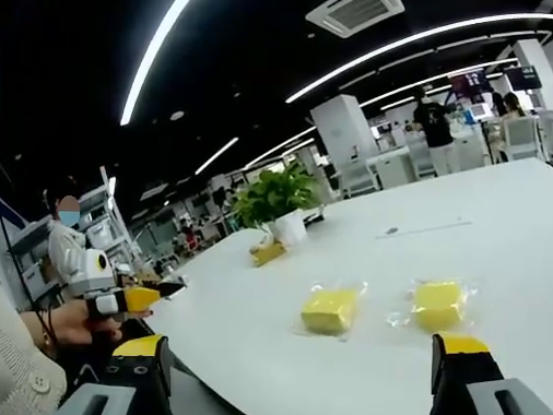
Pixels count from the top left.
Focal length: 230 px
The real-world length of the leafy plant @ x=280, y=192 comes to approximately 35 centimetres.
In reality, the leafy plant @ x=280, y=192 is 20 centimetres wide.
Between the leafy plant @ x=280, y=192 and the yellow block @ x=328, y=309, the more distant from the lens is the leafy plant.
